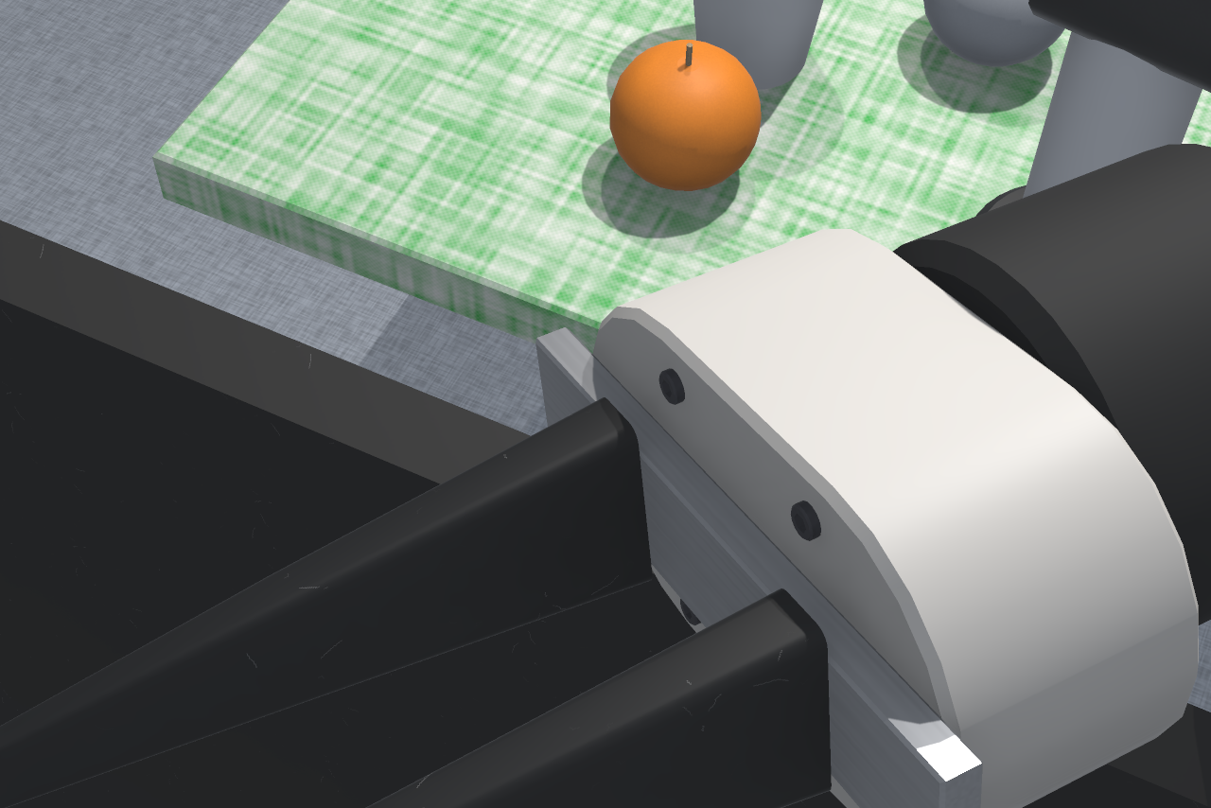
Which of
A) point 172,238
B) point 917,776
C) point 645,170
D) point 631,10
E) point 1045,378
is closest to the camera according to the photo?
point 917,776

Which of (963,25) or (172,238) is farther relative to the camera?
(172,238)

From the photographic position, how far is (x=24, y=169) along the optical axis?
1.993 metres

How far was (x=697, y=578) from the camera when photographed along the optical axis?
251 mm

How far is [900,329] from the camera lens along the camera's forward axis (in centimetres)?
24.2

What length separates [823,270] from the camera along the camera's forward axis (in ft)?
0.837

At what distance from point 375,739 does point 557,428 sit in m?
0.291

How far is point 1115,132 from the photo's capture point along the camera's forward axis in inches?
24.04

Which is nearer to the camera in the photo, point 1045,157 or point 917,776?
point 917,776

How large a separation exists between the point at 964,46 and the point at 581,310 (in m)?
0.210

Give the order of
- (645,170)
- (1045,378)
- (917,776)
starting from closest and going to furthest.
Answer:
(917,776), (1045,378), (645,170)

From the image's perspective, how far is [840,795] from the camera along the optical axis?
0.248 meters

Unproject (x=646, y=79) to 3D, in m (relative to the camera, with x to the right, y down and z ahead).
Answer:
(0.017, -0.131, 0.721)

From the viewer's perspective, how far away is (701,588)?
0.250 meters

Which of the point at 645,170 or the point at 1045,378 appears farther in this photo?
the point at 645,170

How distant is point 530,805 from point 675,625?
0.180 m

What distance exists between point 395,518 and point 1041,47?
596 mm

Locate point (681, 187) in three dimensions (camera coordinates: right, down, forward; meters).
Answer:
(0.031, -0.089, 0.738)

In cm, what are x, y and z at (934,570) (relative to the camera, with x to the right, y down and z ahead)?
(3.9, 1.9, 21.1)

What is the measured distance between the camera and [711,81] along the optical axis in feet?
2.351

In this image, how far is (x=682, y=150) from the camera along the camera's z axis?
2.356 feet

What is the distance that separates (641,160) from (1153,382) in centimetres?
50.8

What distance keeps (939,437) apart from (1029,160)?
57.6cm
